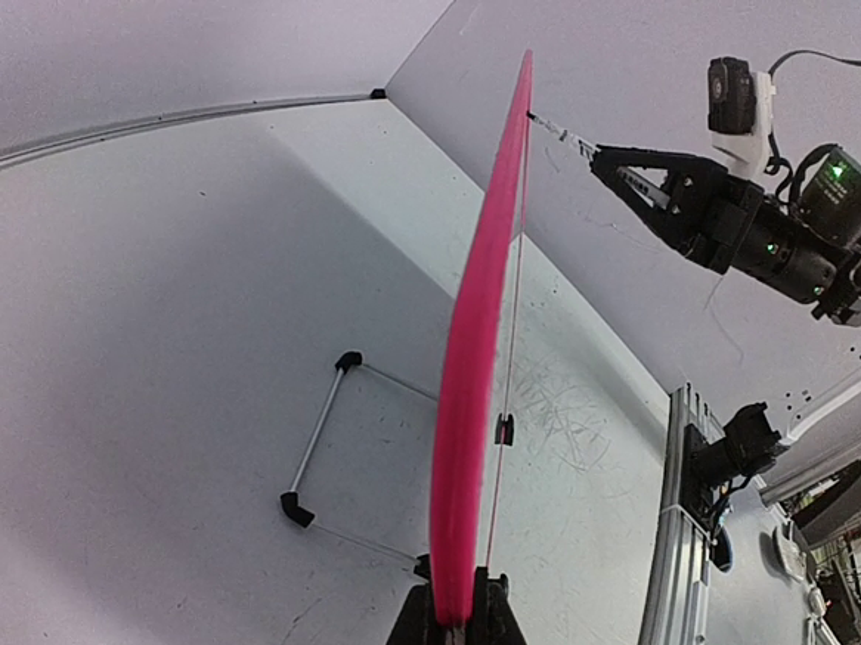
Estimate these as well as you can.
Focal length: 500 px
What's the distance from the claw tips to the pink strip at (464, 390)? Use centimeters.
Answer:
5.2
